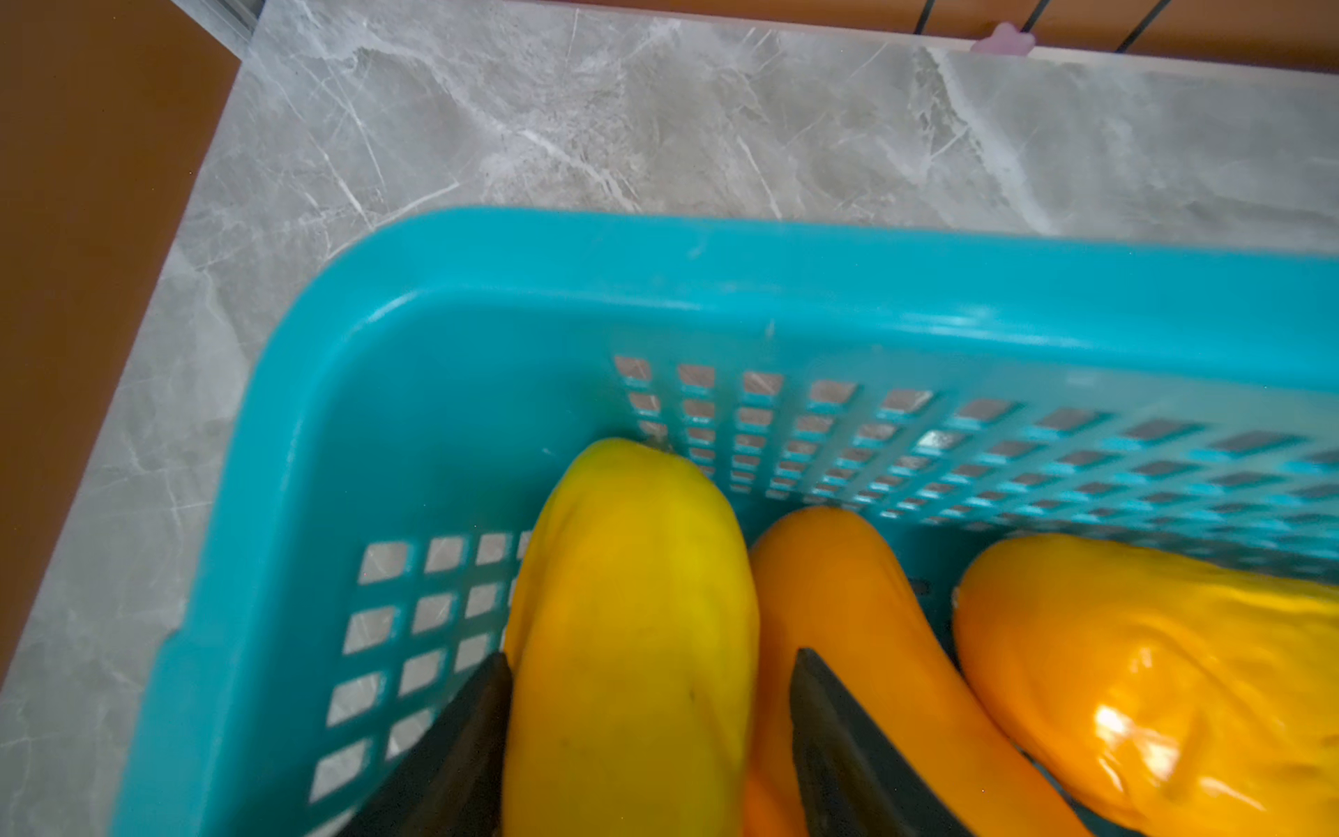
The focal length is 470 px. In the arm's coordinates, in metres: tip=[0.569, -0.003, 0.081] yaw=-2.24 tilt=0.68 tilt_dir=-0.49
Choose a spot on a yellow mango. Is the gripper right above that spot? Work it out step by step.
Yellow mango: pixel (630, 617)
Going straight down, the gripper lands at: (655, 675)
Error right in the picture ≈ 0.000 m
Error up in the picture ≈ 0.016 m
Picture right, in the arm's axes = (cos(yaw), sin(yaw)) = (cos(-2.24), sin(-2.24)) = (-0.620, -0.784)
Picture up, in the arm's axes = (-sin(yaw), cos(yaw)) = (0.784, -0.620)
Move = error right * picture right + error up * picture up = 0.000 * (-0.620, -0.784) + 0.016 * (0.784, -0.620) = (0.013, -0.010) m
New position = tip + move = (0.569, -0.003) + (0.013, -0.010) = (0.582, -0.013) m
Length of the move = sqrt(0.013^2 + (-0.010)^2) = 0.016 m
Lined up (within 0.02 m)? 0.016 < 0.02, so yes
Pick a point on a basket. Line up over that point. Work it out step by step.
Basket: pixel (725, 275)
Going straight down, the gripper lands at: (655, 675)
Error right in the picture ≈ 0.016 m
Error up in the picture ≈ 0.057 m
Picture right, in the arm's axes = (cos(yaw), sin(yaw)) = (cos(-2.24), sin(-2.24)) = (-0.620, -0.784)
Picture up, in the arm's axes = (-sin(yaw), cos(yaw)) = (0.784, -0.620)
Move = error right * picture right + error up * picture up = 0.016 * (-0.620, -0.784) + 0.057 * (0.784, -0.620) = (0.035, -0.048) m
New position = tip + move = (0.569, -0.003) + (0.035, -0.048) = (0.604, -0.051) m
Length of the move = sqrt(0.035^2 + (-0.048)^2) = 0.059 m
Already lined up (within 0.02 m)? 0.059 >= 0.02, so no
